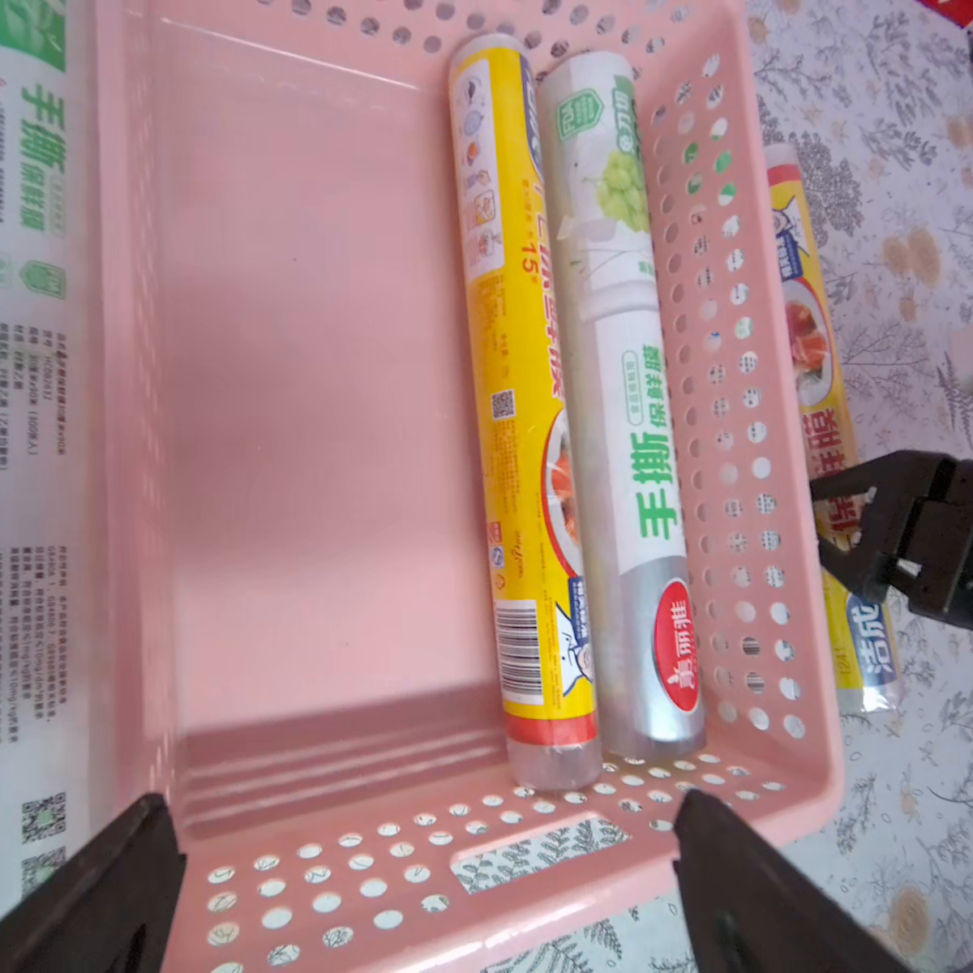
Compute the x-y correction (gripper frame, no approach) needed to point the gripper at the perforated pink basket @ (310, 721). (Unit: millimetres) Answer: Aligning the claw with the perforated pink basket @ (310, 721) in the gripper's own frame takes 51 millimetres to the left and 85 millimetres down.
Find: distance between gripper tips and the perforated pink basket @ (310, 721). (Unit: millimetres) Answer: The perforated pink basket @ (310, 721) is located 138 millimetres from the end effector's fingertips.
